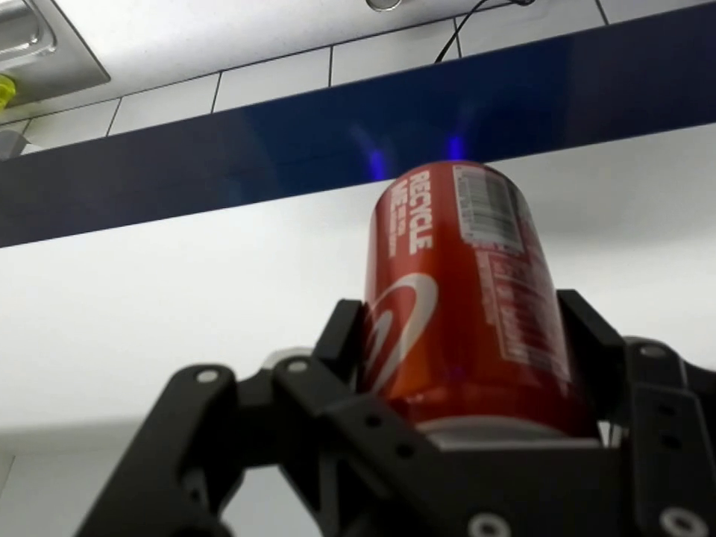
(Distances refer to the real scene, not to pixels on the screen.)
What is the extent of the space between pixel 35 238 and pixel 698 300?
1.143 ft

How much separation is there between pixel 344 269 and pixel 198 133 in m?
0.105

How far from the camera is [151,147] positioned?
0.288 meters

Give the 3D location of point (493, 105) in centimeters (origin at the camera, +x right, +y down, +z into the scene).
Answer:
(5.9, -7.1, 23.7)

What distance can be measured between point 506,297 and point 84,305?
0.268m

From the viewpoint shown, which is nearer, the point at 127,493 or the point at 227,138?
the point at 127,493

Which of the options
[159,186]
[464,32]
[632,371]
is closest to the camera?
[632,371]

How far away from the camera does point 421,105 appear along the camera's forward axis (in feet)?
0.820

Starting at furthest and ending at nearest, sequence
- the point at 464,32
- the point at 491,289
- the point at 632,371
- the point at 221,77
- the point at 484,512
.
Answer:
the point at 221,77 > the point at 464,32 > the point at 491,289 > the point at 632,371 > the point at 484,512

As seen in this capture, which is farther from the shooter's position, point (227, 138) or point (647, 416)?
point (227, 138)

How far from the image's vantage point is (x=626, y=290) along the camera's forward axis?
290 mm

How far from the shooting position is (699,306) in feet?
0.995

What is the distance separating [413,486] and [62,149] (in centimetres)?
31.3

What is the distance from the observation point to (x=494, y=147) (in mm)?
225

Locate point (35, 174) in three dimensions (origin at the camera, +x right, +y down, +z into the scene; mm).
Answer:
(-182, -53, 306)

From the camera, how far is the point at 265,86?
891 millimetres

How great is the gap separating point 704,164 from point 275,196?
17.9 cm

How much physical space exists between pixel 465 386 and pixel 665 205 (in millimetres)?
174

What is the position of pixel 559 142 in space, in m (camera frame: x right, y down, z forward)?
(0.081, -0.051, 0.219)

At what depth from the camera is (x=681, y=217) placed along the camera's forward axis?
24.5cm

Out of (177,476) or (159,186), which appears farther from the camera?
(159,186)

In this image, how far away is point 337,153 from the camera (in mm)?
247

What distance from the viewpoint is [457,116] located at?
239 millimetres
